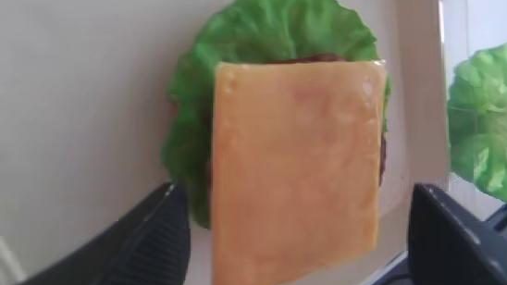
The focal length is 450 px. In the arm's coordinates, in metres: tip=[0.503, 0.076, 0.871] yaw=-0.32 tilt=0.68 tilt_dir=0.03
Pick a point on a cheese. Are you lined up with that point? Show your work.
Cheese: pixel (296, 174)
Where the gripper would land if lowered vertically: (215, 159)
Gap right in the picture ≈ 0.032 m
Gap up in the picture ≈ -0.011 m
Picture right, in the arm's axes = (cos(yaw), sin(yaw)) = (cos(-0.32), sin(-0.32)) = (0.949, -0.315)
Picture up, in the arm's axes = (-sin(yaw), cos(yaw)) = (0.315, 0.949)
Move = gap right · picture right + gap up · picture up = 0.032 · (0.949, -0.315) + (-0.011) · (0.315, 0.949) = (0.027, -0.021) m
Target = tip + move = (0.503, 0.076) + (0.027, -0.021) = (0.530, 0.055) m
Distance to move = √(0.027² + (-0.021)²) = 0.034 m
Lined up (within 0.02 m)? 0.034 ≥ 0.02, so no
